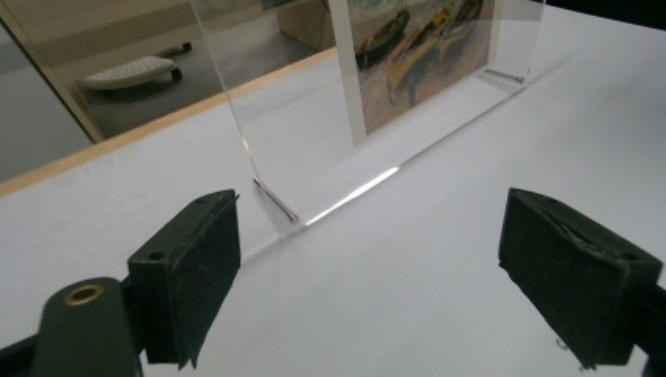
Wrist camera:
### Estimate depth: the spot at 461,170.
That's 0.310 metres.

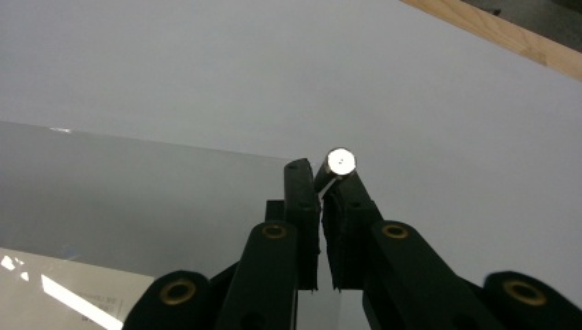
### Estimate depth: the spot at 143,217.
That's 0.171 metres.

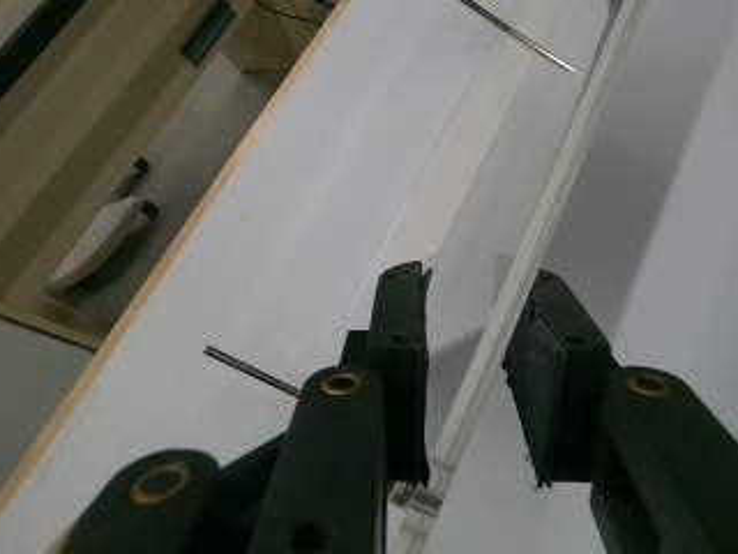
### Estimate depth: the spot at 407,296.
That's 0.093 metres.

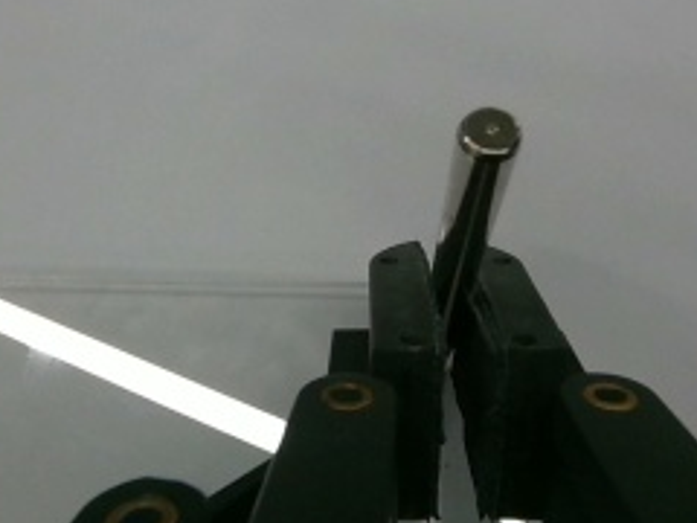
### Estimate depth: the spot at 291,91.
That's 0.150 metres.

